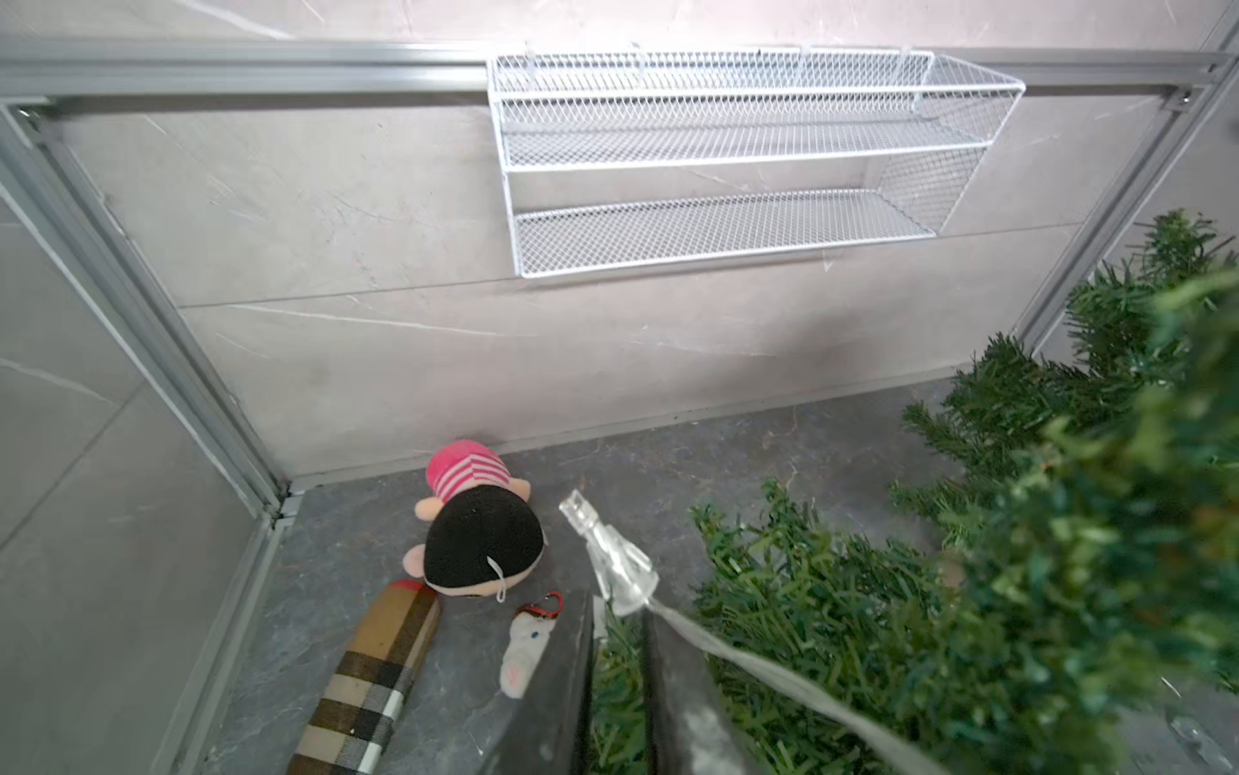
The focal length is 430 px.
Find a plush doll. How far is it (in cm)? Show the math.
Location: (479, 553)
Opposite edges: (459, 595), (500, 460)
Span in the image = sqrt((500 - 459)**2 + (595 - 460)**2) = 141 px
Real span ~ 14.2 cm
Depth = focal length * real span / span in the image = 430 * 14.2 / 141 = 43.3 cm
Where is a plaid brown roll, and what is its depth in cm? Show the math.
Location: (346, 738)
Opposite edges: (337, 670), (403, 703)
Span in the image = sqrt((403 - 337)**2 + (703 - 670)**2) = 74 px
Real span ~ 6.2 cm
Depth = focal length * real span / span in the image = 430 * 6.2 / 74 = 36.0 cm
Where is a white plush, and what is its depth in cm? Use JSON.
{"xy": [531, 628], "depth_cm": 39.7}
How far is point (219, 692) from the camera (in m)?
0.387
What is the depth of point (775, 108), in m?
0.421
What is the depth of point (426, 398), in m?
0.557
